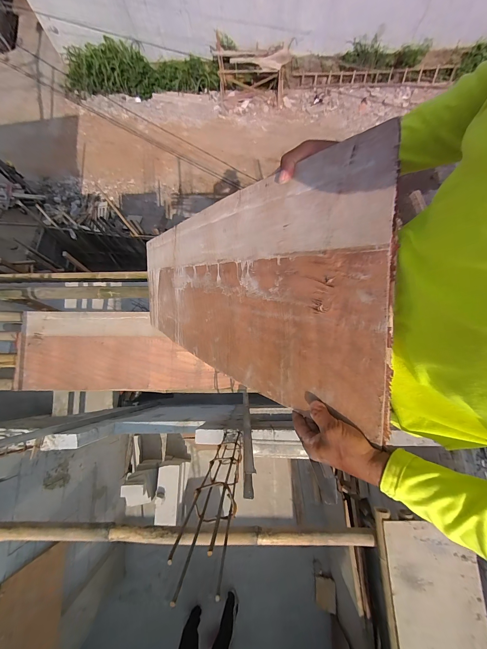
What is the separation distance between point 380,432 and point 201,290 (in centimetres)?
50.1

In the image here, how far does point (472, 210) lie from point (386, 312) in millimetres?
130

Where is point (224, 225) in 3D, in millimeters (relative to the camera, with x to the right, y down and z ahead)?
(-39, -207, 543)

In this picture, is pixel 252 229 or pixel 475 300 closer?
pixel 475 300

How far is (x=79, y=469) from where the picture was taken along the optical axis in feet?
7.495

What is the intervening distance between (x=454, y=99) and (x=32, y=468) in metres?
2.446

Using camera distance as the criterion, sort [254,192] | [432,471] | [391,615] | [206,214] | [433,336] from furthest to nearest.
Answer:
[391,615], [206,214], [254,192], [432,471], [433,336]

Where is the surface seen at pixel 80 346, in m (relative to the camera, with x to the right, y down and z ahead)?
(-0.823, 0.113, 1.315)

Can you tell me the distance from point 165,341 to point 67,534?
1.065 metres

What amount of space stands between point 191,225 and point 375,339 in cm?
56.3

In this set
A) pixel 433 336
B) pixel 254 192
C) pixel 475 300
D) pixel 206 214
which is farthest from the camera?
pixel 206 214

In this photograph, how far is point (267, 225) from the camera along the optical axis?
17.19 inches

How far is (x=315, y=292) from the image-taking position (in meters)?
0.368

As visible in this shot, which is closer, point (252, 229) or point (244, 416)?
point (252, 229)

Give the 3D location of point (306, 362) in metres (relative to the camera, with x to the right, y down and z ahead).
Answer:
(0.098, 0.060, 0.407)

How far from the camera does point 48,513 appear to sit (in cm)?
186.3

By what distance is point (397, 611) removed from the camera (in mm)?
1220

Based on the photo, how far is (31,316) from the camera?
1.346 m

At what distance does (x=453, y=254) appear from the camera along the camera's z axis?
20.1 cm

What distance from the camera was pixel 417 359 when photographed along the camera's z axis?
284 mm

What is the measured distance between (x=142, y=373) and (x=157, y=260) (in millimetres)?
571

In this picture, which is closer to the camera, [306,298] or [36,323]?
[306,298]

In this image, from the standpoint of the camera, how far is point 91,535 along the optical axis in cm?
128.2
